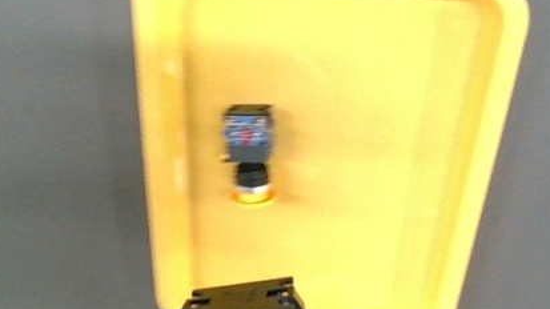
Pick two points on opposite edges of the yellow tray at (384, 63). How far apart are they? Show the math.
Physical size ≈ 26.9 cm
Edge pixels: (144, 145), (491, 167)
Size in the image = √((491 − 144)² + (167 − 145)²) = 348 px
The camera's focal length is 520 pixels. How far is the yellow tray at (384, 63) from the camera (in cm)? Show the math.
Depth = focal length × physical size / size in the image = 520 × 26.9 / 348 = 40.2 cm
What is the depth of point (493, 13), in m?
0.344
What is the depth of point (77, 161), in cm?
46.9
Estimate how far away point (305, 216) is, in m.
0.454
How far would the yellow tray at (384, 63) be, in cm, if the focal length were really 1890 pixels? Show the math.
Depth = focal length × physical size / size in the image = 1890 × 26.9 / 348 = 146.1 cm
